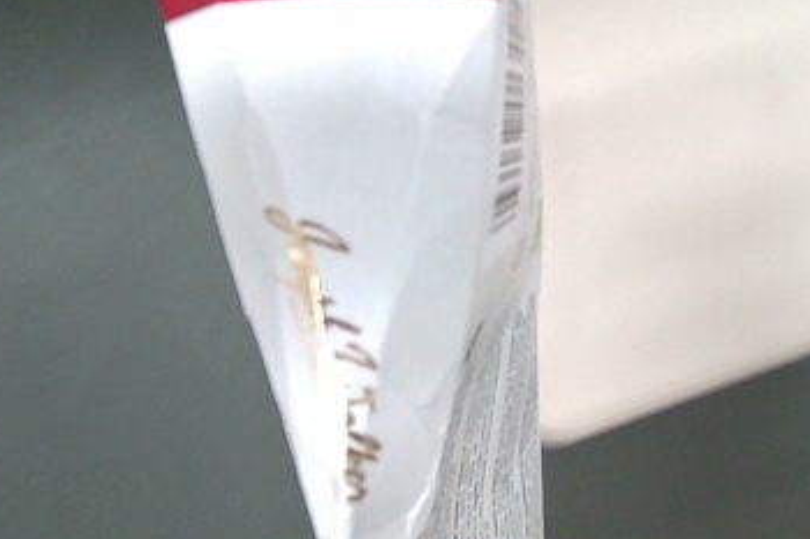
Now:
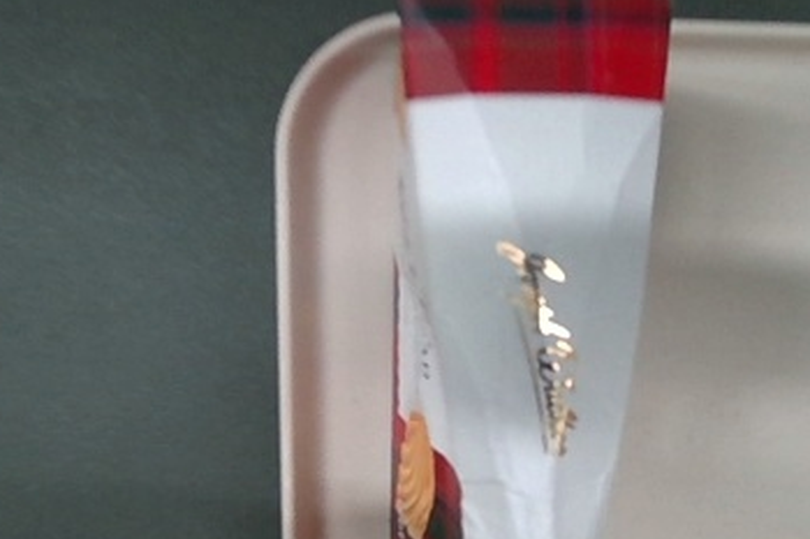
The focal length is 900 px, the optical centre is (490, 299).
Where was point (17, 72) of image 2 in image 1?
hidden
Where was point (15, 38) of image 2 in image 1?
hidden
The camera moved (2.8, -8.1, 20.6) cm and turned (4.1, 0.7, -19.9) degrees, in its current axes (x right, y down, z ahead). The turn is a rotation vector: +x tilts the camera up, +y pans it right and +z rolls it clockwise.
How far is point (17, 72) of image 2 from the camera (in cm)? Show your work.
In image 1: hidden, so can't triangulate
Depth by eye ≈ 22.5 cm
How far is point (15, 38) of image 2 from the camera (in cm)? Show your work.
In image 1: hidden, so can't triangulate
Depth by eye ≈ 22.4 cm
